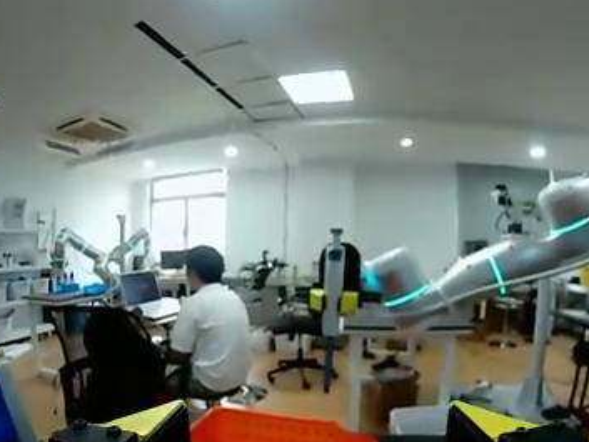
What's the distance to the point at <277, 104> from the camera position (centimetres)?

It's about 358.1 cm away.

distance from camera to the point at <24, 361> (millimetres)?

It's roughly 2744 mm from the lens.

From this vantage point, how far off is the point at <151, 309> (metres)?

Somewhere near 2.058 m.

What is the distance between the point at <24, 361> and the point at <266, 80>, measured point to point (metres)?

They're about 3.737 m apart.

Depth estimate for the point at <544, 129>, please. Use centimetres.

Roughly 326.8 cm.

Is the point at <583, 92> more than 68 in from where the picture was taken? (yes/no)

yes

